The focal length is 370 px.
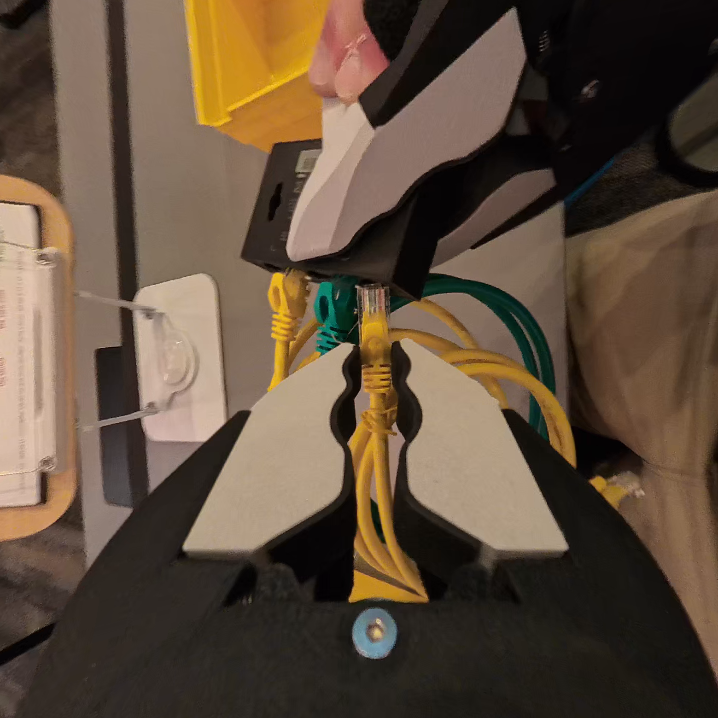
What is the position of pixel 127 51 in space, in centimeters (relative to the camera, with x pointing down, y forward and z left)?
(-44.9, 58.9, 33.6)

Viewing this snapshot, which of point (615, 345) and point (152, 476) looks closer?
point (615, 345)

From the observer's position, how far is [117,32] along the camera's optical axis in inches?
23.60

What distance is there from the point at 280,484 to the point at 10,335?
425 millimetres

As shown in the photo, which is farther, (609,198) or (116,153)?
(609,198)

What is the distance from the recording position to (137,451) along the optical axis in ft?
1.931

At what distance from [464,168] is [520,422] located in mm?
99

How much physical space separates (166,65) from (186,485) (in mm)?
681

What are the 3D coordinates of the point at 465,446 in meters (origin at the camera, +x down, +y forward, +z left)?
(0.020, 0.081, -0.024)

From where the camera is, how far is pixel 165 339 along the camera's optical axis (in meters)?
0.544

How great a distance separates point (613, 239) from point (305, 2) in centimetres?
42.2

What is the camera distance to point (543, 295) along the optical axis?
1.062 ft

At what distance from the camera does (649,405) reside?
295mm

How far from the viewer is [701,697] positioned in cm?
4.2

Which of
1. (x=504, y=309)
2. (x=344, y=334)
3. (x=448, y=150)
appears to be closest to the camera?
(x=448, y=150)

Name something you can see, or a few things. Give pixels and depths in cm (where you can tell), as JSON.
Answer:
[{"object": "loose yellow plug", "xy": [615, 490]}, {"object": "grey table", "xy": [175, 172], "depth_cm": 54.4}, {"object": "green cord", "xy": [331, 311]}, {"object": "yellow bin", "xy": [261, 29], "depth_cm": 45.6}, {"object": "yellow ethernet cord", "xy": [375, 335]}, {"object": "black switch", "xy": [270, 206], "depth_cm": 16.6}]

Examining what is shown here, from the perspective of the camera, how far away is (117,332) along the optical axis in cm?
60.9

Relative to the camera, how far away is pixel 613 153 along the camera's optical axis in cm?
13.5
